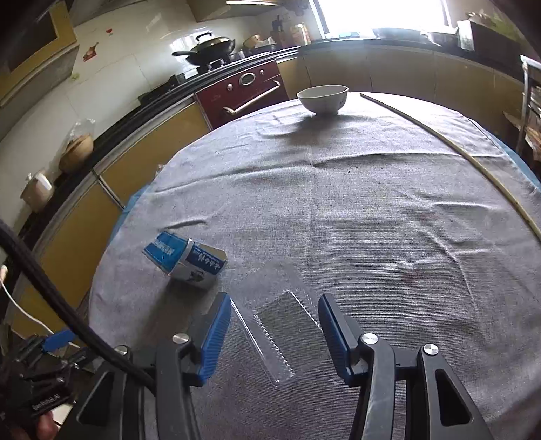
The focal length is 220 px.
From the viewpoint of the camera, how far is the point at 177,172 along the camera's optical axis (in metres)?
0.462

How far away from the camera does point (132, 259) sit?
0.966 ft

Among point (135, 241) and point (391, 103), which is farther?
point (391, 103)

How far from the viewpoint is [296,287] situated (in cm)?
18.4

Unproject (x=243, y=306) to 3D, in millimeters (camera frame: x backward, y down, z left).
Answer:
(-187, 79, 26)

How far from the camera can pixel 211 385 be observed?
138mm

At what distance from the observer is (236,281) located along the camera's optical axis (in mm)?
209

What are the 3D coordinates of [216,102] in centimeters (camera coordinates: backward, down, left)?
(-71.4, -44.9, 20.3)

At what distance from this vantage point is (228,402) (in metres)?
0.125

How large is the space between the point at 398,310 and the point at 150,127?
711 mm

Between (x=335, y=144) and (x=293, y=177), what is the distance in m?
0.107

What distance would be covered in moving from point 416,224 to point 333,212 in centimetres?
9.3

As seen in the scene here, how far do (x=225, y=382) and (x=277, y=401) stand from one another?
0.154 ft

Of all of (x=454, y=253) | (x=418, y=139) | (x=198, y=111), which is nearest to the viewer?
(x=454, y=253)

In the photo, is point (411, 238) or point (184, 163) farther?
point (184, 163)

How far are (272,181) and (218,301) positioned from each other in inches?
8.85

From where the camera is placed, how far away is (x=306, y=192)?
0.269 metres

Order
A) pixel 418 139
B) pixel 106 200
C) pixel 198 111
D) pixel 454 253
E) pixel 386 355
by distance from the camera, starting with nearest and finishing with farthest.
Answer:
pixel 386 355 → pixel 454 253 → pixel 418 139 → pixel 106 200 → pixel 198 111

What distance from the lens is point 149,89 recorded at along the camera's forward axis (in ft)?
3.057

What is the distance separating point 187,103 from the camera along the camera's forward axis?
2.039ft

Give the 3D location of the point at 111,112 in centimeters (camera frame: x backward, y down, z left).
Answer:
(-79.0, -58.5, 82.2)

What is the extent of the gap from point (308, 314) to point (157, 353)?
0.424ft

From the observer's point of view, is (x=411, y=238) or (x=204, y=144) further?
(x=204, y=144)
